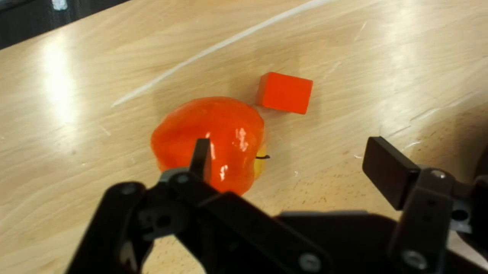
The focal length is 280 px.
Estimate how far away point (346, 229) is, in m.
0.088
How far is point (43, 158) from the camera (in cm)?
24.3
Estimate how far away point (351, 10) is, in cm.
24.9
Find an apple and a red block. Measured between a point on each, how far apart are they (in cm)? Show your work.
Apple: pixel (219, 131), depth ≈ 18.6 cm
Red block: pixel (287, 93), depth ≈ 21.7 cm
Offset in the image plane ≈ 5.9 cm
Depth offset = 21.7 - 18.6 = 3.1 cm
Distance = √(offset in the image plane² + depth offset²) = √(5.9² + 3.1²) = 6.7 cm
